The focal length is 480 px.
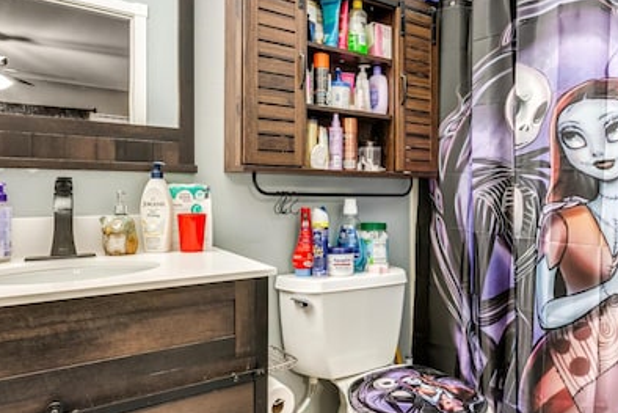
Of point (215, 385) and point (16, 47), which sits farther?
point (16, 47)

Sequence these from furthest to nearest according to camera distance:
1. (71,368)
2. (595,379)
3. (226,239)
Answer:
(226,239) > (595,379) > (71,368)

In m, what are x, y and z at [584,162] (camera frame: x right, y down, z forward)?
(0.78, -0.12, 1.25)

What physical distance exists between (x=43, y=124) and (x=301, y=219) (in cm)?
77

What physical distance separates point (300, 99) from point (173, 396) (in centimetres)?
92

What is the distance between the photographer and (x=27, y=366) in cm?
94

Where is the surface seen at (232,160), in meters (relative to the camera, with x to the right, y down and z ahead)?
(-0.23, -0.14, 1.55)

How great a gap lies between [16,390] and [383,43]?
4.76 ft

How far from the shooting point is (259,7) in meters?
1.48

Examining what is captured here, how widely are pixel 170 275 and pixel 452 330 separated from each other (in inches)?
43.9

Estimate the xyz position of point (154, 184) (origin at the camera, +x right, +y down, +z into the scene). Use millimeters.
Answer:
(-423, -63, 1441)

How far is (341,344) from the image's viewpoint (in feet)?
5.14

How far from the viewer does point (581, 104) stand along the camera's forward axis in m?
1.26

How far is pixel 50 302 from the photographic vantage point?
3.11 feet

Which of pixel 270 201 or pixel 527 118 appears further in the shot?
pixel 270 201

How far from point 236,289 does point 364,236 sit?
0.72m

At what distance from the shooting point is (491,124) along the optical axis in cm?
156

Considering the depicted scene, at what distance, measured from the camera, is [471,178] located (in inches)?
64.8

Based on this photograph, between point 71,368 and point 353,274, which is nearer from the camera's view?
point 71,368

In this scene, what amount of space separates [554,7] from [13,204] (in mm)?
1586

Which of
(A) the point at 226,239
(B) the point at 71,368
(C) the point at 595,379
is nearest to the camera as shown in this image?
(B) the point at 71,368

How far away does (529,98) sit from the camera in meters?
1.41

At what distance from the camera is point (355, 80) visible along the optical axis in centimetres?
176
